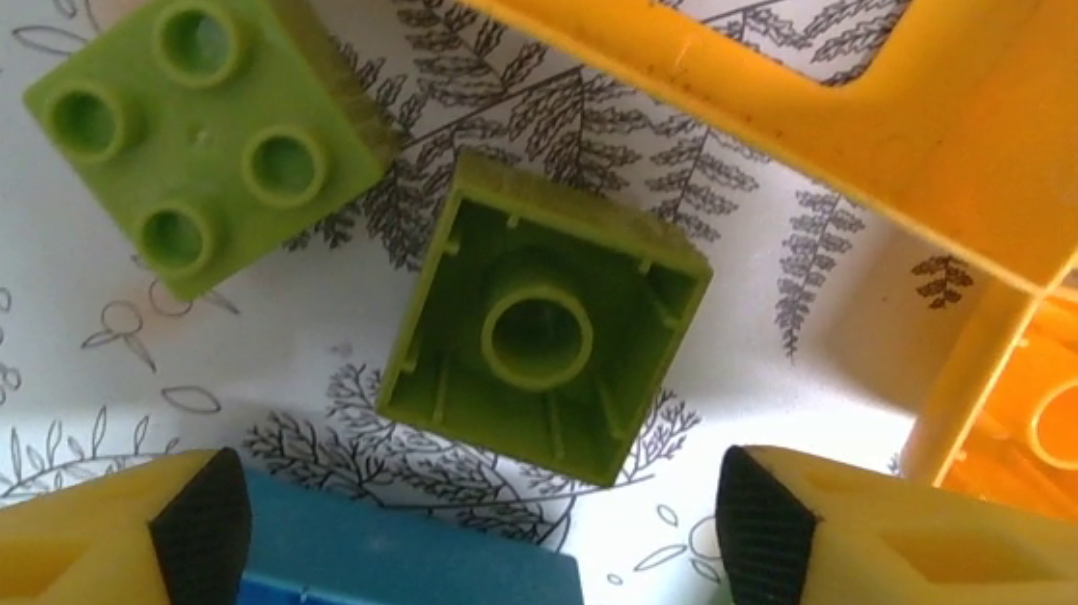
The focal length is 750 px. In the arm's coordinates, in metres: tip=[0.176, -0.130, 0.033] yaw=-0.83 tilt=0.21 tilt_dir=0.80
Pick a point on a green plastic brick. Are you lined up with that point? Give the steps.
Green plastic brick: at (215, 120)
Spot straight below the gripper: (481, 479)
Offset right in the picture ≈ -0.030 m
Offset up in the picture ≈ 0.045 m
Picture right, in the arm's axes = (cos(yaw), sin(yaw)) = (cos(-0.83), sin(-0.83)) = (0.675, -0.738)
Picture up, in the arm's axes = (-sin(yaw), cos(yaw)) = (0.738, 0.675)
Move = offset right × picture right + offset up × picture up = -0.030 × (0.675, -0.738) + 0.045 × (0.738, 0.675) = (0.013, 0.053) m
Target = tip + move = (0.176, -0.130) + (0.013, 0.053) = (0.189, -0.077) m
Length of the move = √(0.013² + 0.053²) = 0.055 m
Lined up (within 0.02 m)? 0.055 ≥ 0.02, so no
